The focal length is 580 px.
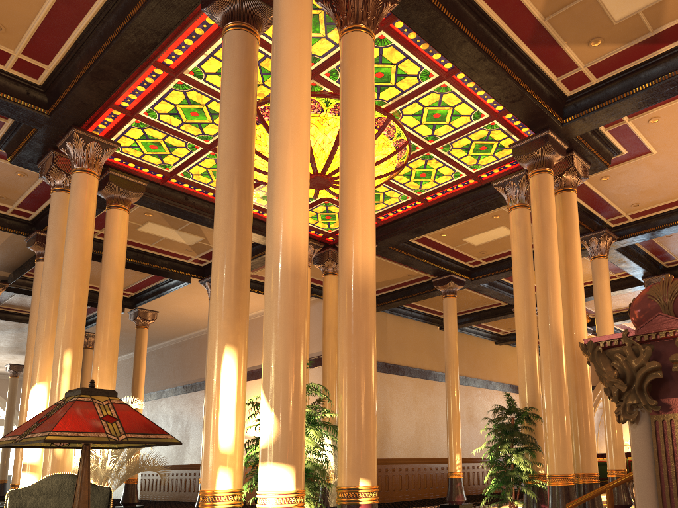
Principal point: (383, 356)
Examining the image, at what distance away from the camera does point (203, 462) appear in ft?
16.1

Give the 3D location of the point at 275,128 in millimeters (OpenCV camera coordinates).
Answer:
(-942, -1923, 4854)

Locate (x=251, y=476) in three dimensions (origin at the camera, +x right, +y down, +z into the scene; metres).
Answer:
(-4.17, 3.84, 18.38)

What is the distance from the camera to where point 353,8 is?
5700 millimetres

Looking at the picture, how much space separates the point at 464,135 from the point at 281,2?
4.55 metres

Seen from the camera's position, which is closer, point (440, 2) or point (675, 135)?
point (440, 2)

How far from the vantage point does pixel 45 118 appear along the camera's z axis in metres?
7.91

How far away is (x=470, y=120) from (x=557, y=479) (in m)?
5.42

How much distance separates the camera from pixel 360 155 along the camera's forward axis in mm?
5449

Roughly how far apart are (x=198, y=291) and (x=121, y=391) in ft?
37.1

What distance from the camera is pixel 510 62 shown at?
23.8 ft

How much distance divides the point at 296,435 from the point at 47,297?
6.12m

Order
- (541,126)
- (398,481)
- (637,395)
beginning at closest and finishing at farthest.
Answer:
(637,395)
(541,126)
(398,481)

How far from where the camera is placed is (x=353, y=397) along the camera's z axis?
16.4ft

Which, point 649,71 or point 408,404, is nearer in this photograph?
point 649,71

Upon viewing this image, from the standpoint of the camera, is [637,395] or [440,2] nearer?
[637,395]

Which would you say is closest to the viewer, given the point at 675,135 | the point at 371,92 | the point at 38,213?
the point at 371,92

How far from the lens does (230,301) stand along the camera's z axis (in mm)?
5127

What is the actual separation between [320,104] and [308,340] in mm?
5245

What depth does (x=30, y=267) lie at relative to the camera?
1370cm

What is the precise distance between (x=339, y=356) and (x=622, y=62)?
5680 millimetres

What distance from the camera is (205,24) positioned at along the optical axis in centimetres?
668

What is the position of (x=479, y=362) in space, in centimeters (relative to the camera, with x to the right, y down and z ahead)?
(370, 25, 2246)
